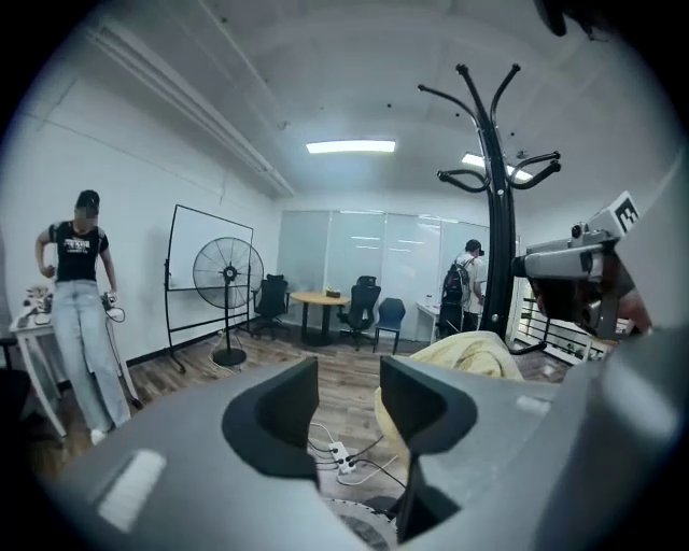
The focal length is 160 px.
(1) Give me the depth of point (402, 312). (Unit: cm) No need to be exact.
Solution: 248
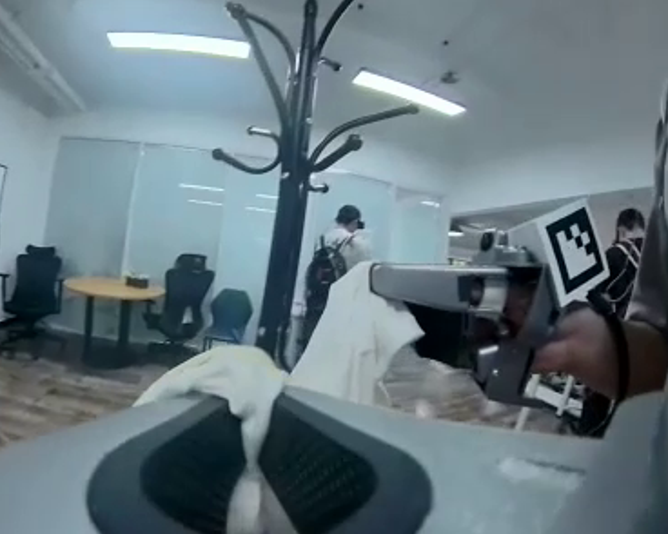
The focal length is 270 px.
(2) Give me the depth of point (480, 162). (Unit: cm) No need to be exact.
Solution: 383
